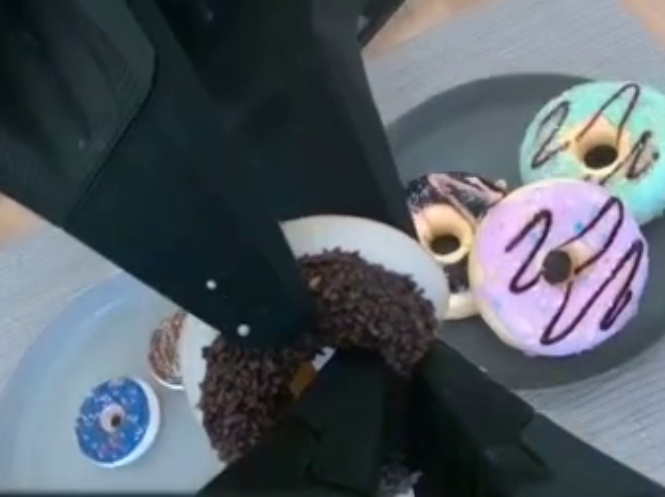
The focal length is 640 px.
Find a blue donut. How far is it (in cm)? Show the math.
Position in the image: (119, 415)
Edges: (97, 463), (137, 382)
Span in pixels = √((137 - 97)² + (463 - 382)²) = 90 px
Actual span ≈ 4.8 cm
Depth = focal length × actual span / span in pixels = 640 × 4.8 / 90 = 34.1 cm
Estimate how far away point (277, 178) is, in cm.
13.0
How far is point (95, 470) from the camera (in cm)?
36.0
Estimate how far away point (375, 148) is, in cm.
12.0
